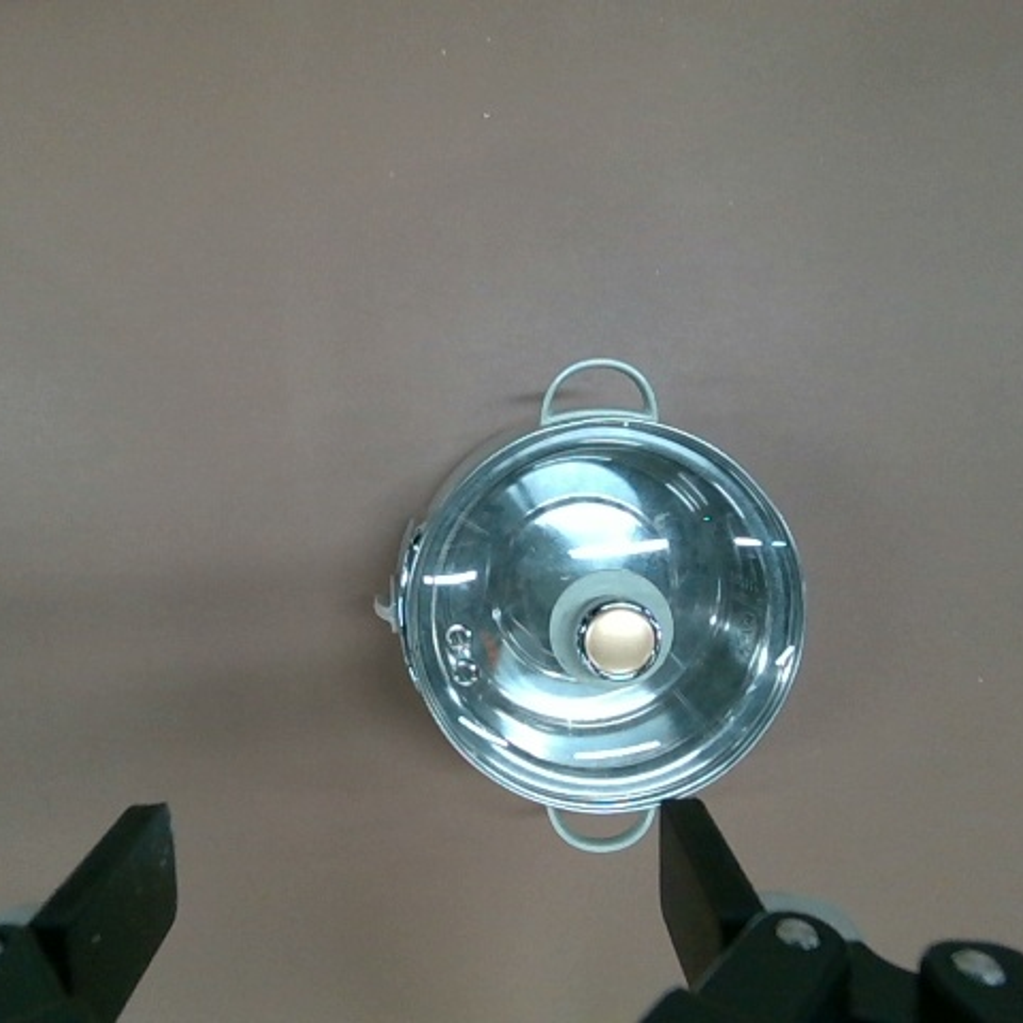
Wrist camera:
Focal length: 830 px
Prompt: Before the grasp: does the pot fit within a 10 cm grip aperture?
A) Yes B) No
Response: B)

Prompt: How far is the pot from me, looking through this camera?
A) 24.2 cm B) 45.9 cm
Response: B)

